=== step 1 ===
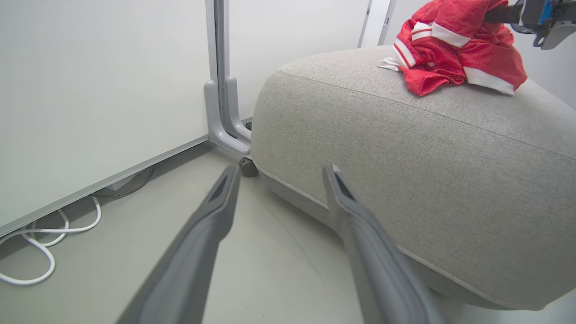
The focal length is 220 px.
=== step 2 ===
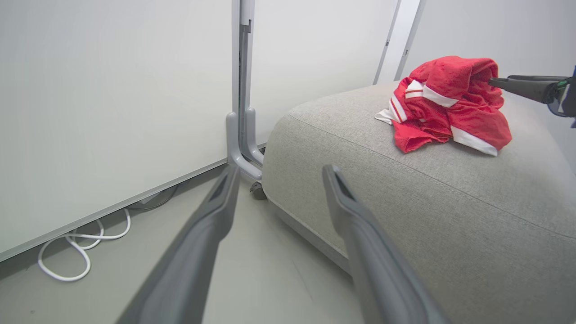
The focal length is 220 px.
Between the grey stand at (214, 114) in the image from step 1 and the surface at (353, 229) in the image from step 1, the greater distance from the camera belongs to the grey stand at (214, 114) in the image from step 1.
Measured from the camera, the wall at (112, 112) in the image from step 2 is 45.3 cm away.
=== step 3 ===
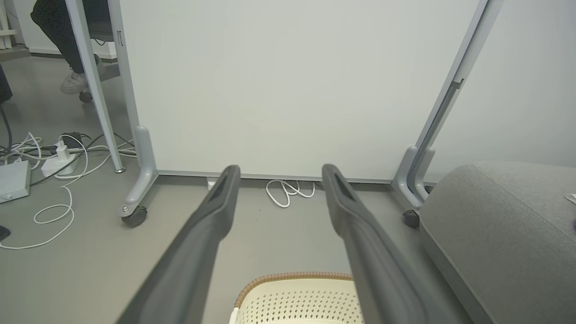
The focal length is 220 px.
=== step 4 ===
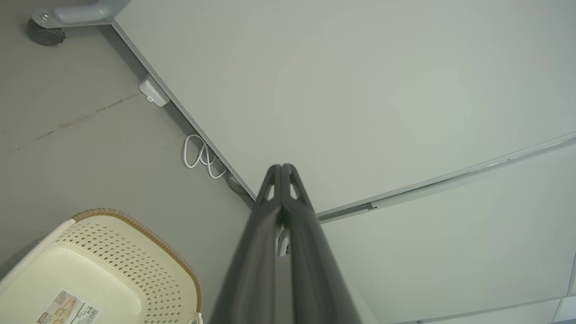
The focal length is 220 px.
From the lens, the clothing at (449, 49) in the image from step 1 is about 31.4 cm away.
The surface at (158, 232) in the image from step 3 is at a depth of 64.7 cm.
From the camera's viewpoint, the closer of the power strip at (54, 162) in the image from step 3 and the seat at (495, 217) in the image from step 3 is the seat.
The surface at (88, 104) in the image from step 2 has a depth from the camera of 41.5 cm.
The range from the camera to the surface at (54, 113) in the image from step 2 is 38.0 cm.
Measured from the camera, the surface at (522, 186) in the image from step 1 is 23.6 cm away.
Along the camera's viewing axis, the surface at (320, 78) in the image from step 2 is 99.0 cm out.
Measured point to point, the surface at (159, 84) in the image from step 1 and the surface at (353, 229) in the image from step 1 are 56.9 cm apart.
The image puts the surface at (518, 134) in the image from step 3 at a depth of 84.1 cm.
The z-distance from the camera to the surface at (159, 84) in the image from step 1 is 50.2 cm.
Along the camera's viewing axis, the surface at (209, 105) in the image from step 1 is 64.2 cm out.
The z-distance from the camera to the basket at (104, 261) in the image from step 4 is 41.6 cm.
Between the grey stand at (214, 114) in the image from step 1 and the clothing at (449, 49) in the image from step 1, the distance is 58.2 cm.
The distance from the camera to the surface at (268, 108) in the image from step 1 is 42.7 cm.
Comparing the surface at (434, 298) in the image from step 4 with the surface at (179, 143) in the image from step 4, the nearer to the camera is the surface at (179, 143) in the image from step 4.
